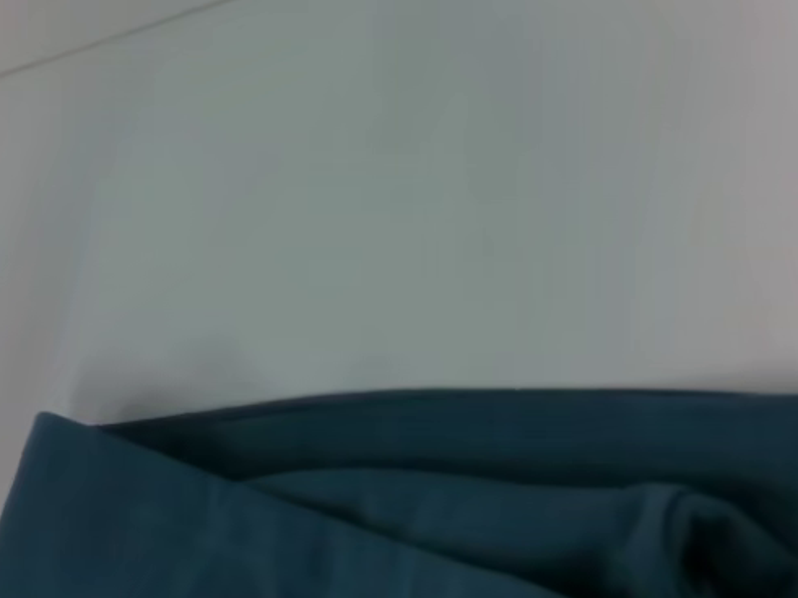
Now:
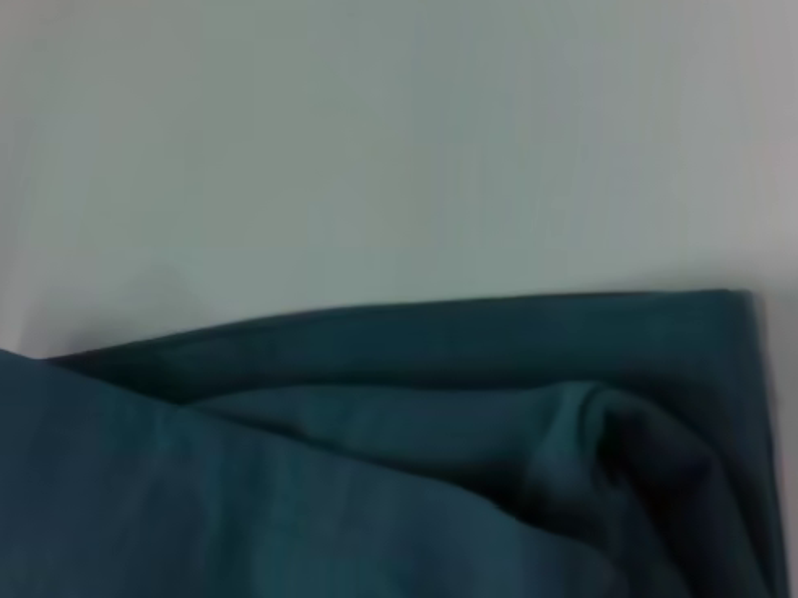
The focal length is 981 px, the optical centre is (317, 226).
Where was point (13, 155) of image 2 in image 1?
[70, 217]
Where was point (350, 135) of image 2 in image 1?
[417, 212]
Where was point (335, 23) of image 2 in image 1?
[404, 99]
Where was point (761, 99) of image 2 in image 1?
out of view
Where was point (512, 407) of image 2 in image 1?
[591, 504]
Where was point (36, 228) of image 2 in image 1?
[90, 291]
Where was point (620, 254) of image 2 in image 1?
[704, 348]
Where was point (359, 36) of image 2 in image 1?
[429, 113]
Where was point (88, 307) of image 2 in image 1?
[141, 375]
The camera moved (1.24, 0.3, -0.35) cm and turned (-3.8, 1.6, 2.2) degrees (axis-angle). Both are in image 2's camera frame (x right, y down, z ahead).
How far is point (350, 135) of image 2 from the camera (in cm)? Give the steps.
Match in image 1: (417, 212)
Lens distortion: small
Corrected for the turn = (417, 212) rotated by (3.8, -1.6, -2.2) degrees = (388, 144)
Disparity in x = 388 - 350 = 38 px
Pixels from centre = 388 - 317 = 71 px
Depth = (focal length * move right - pixels from centre * move ahead) / disparity = (981 * 1.24 - 71 * (-0.35)) / 38 = (1216.44 - (-24.85)) / 38 = 1241.29 / 38 = 32.7 cm
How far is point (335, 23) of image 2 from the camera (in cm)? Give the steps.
Match in image 1: (404, 99)
Lens distortion: small
Corrected for the turn = (404, 99) rotated by (3.8, -1.6, -2.2) degrees = (371, 30)
Disparity in x = 371 - 335 = 36 px
Pixels from centre = 371 - 317 = 54 px
Depth = (focal length * move right - pixels from centre * move ahead) / disparity = (981 * 1.24 - 54 * (-0.35)) / 36 = (1216.44 - (-18.9)) / 36 = 1235.34 / 36 = 34.3 cm
